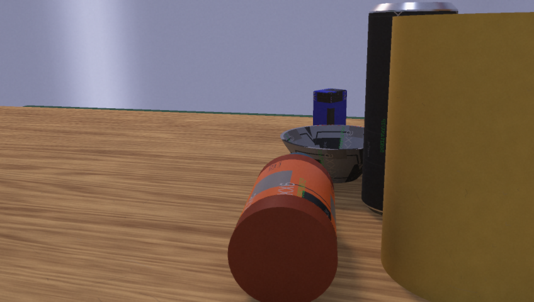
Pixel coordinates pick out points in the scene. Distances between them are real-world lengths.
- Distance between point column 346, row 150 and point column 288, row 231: 153 millimeters
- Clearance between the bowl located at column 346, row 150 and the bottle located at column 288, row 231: 29 millimeters
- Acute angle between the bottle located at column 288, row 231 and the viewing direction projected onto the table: 7 deg
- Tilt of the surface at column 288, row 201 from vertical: 84 deg
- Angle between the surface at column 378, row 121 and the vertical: 0 deg
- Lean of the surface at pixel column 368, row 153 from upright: 0 deg
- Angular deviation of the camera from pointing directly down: 75 deg
